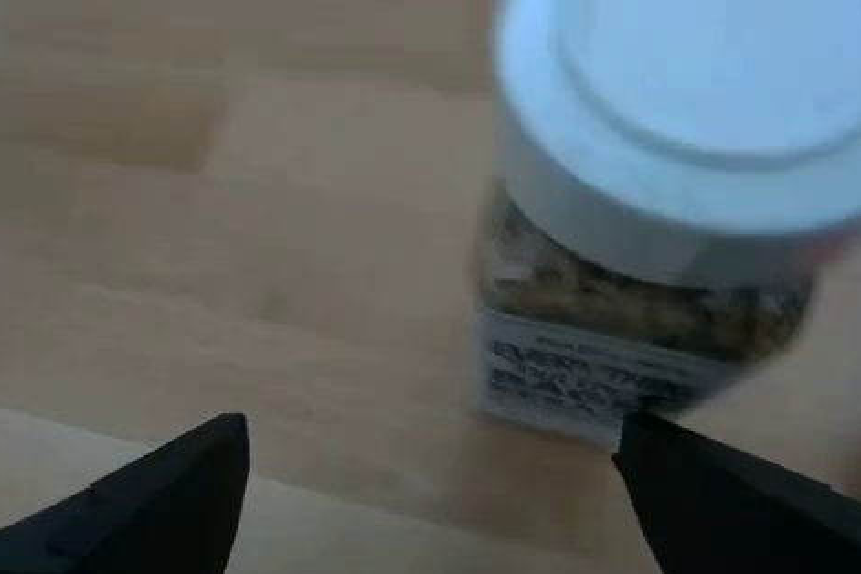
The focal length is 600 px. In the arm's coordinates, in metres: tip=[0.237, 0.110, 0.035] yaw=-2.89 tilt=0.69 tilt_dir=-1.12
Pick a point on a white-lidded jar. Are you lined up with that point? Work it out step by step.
White-lidded jar: pixel (648, 203)
Where the gripper would land if it went straight down: (449, 457)
Gap right in the picture ≈ 0.025 m
Gap up in the picture ≈ 0.014 m
Picture right, in the arm's axes = (cos(yaw), sin(yaw)) = (cos(-2.89), sin(-2.89)) = (-0.969, -0.249)
Picture up, in the arm's axes = (-sin(yaw), cos(yaw)) = (0.249, -0.969)
Move = gap right × picture right + gap up × picture up = 0.025 × (-0.969, -0.249) + 0.014 × (0.249, -0.969) = (-0.021, -0.020) m
Goal = tip + move = (0.237, 0.110) + (-0.021, -0.020) = (0.216, 0.090) m
Length of the move = √((-0.021)² + (-0.020)²) = 0.029 m
Lined up (within 0.02 m)? 0.029 ≥ 0.02, so no
